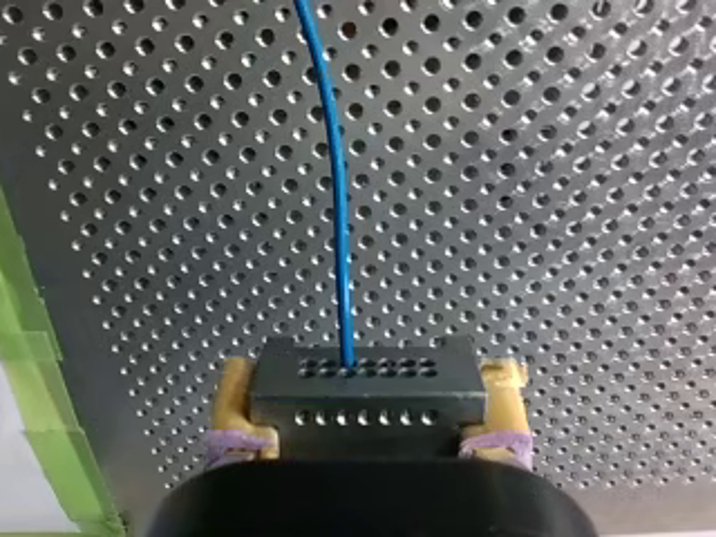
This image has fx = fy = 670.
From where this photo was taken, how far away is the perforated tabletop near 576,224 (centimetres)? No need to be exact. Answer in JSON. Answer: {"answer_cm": 39}
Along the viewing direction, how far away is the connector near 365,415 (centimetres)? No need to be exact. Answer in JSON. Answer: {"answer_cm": 11}
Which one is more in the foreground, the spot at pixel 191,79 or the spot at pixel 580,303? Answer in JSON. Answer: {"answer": "spot at pixel 191,79"}
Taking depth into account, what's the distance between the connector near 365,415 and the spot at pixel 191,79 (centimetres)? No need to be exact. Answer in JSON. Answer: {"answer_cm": 28}
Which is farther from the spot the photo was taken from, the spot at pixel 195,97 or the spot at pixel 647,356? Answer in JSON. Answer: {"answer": "spot at pixel 647,356"}
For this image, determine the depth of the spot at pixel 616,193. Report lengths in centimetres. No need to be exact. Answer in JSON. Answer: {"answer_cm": 38}
